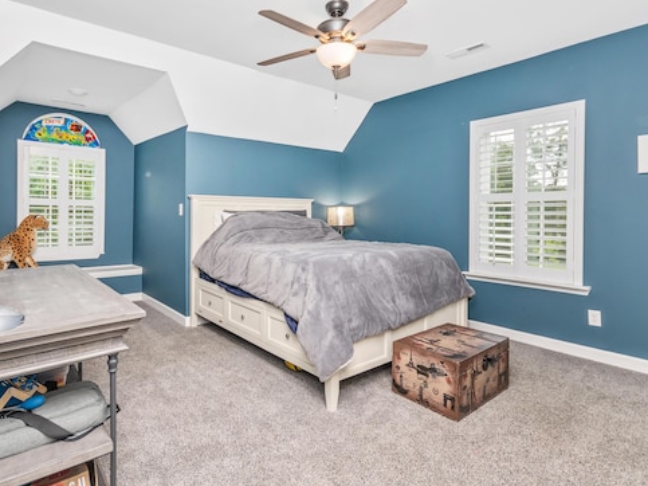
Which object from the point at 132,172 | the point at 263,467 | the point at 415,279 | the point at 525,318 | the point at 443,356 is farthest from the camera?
the point at 132,172

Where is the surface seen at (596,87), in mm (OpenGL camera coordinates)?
(2151, 1234, -3209)

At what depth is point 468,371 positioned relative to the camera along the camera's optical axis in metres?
2.32

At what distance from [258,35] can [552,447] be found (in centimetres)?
327

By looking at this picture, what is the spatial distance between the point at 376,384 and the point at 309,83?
3159mm

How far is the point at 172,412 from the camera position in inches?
89.5

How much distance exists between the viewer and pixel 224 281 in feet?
10.9

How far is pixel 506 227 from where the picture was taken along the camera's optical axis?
12.3 feet

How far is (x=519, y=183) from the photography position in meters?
3.63

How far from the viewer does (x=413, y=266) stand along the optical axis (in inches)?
117

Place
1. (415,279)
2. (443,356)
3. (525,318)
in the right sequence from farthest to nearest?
1. (525,318)
2. (415,279)
3. (443,356)

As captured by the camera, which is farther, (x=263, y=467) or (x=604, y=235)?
(x=604, y=235)

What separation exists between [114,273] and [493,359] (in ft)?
13.7

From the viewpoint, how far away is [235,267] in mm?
3223

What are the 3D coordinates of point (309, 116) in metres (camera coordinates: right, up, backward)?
(-0.18, 1.51, -4.61)

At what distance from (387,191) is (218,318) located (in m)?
2.45

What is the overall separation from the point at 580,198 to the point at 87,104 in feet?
16.2

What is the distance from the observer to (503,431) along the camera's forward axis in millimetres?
2179

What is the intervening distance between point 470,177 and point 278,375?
2.63m

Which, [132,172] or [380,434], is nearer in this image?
[380,434]

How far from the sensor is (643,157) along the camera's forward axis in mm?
3014

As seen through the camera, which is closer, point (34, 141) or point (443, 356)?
point (443, 356)

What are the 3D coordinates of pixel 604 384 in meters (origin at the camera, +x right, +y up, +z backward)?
(1.89, -0.95, -2.82)
